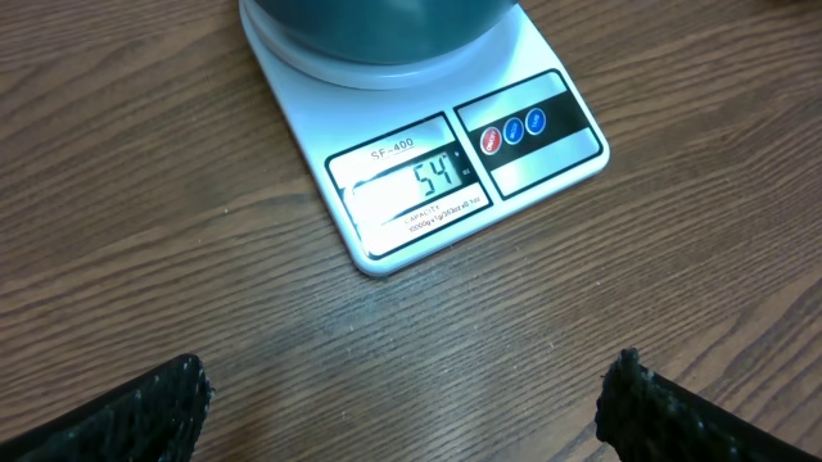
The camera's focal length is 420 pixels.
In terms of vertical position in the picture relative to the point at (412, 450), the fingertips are further up.
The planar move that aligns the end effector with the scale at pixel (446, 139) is 1.7cm right and 2.1cm up.
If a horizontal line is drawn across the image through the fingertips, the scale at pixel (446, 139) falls above it.
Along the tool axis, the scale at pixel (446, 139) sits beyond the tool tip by 14.1cm.
